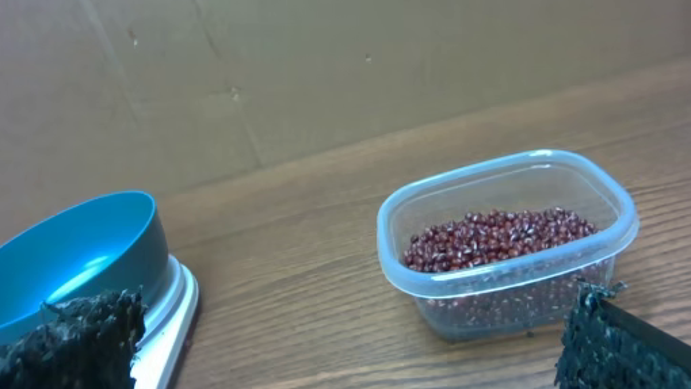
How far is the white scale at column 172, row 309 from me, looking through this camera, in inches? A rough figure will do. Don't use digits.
Fourteen inches
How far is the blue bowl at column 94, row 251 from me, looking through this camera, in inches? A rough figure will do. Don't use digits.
Seventeen inches
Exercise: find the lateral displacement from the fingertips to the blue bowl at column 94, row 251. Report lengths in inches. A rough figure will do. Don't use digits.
Left ten inches
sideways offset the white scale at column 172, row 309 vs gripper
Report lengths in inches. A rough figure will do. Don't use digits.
Left six inches
